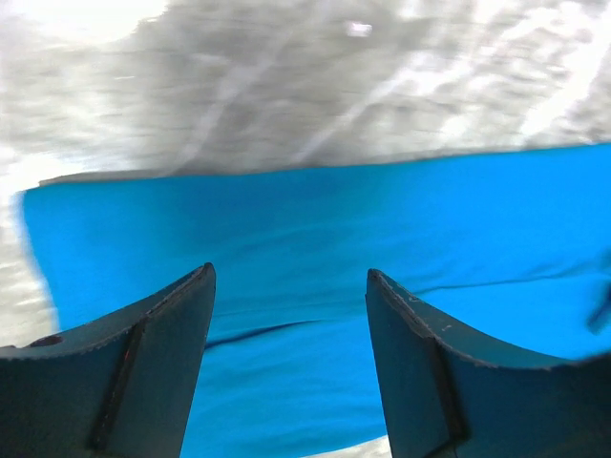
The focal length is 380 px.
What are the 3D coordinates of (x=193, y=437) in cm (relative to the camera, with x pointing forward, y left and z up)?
(24.0, 7.2, -13.4)

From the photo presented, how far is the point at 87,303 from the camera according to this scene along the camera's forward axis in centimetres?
18.3

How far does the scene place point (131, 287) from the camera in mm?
186

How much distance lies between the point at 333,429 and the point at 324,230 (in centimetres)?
16.9

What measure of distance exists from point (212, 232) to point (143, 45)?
3.40 inches

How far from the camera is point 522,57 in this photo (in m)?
0.198

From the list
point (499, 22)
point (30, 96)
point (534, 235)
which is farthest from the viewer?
point (534, 235)

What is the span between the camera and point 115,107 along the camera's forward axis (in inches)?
6.02

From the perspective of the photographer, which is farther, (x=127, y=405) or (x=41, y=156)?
(x=41, y=156)

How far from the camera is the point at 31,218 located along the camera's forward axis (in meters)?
0.161

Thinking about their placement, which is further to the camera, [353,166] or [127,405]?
[353,166]

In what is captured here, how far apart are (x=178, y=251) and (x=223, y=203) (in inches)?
1.32

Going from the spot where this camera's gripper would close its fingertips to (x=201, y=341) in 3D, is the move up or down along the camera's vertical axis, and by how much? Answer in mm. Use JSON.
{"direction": "down", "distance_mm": 21}

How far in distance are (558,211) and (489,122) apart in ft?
0.315

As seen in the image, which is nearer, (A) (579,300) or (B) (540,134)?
(B) (540,134)

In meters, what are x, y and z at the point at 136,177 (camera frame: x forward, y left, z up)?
(0.167, 0.076, 0.024)

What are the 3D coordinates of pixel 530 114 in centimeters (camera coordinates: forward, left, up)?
(21.5, -13.1, 6.8)

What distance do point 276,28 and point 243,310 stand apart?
0.144m

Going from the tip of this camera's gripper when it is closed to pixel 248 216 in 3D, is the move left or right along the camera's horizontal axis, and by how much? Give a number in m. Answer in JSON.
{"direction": "left", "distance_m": 0.022}

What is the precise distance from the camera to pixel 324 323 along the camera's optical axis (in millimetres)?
233

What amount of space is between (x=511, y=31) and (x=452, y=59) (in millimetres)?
36

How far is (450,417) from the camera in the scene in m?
0.065

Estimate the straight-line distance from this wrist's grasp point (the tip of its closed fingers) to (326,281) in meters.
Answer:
0.074

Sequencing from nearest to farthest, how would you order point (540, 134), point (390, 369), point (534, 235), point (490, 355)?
1. point (490, 355)
2. point (390, 369)
3. point (540, 134)
4. point (534, 235)

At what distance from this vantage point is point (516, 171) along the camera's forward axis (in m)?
0.228

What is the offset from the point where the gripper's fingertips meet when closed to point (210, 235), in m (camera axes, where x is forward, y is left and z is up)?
(0.038, 0.041, 0.016)

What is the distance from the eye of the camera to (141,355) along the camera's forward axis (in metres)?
0.085
